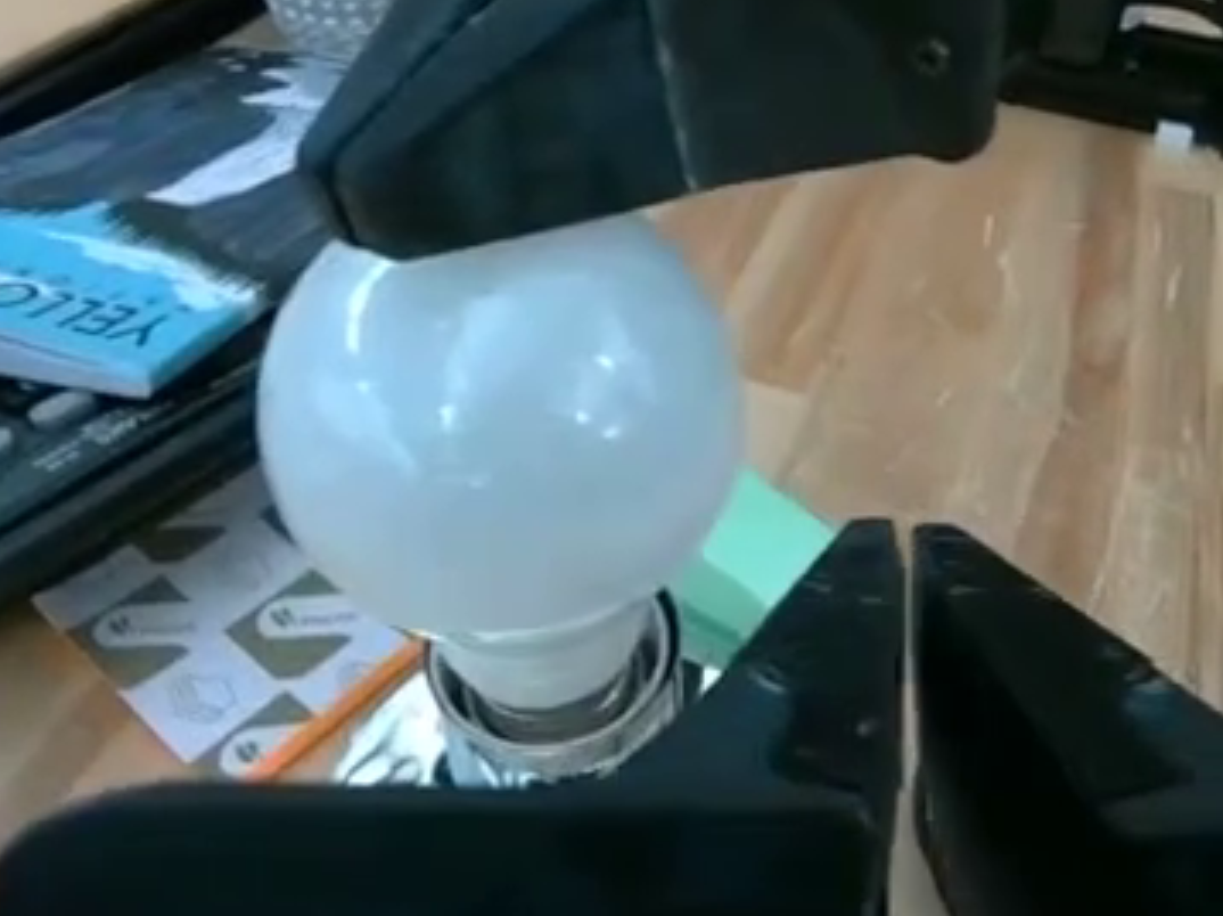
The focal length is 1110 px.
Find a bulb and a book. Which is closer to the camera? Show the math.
Bulb: at (497, 384), depth: about 11.7 cm
Book: at (63, 254), depth: about 31.2 cm
Compare the depths: 11.7 < 31.2
Closer: bulb
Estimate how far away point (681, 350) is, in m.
0.13
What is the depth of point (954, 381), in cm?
34.7
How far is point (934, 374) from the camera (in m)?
0.35
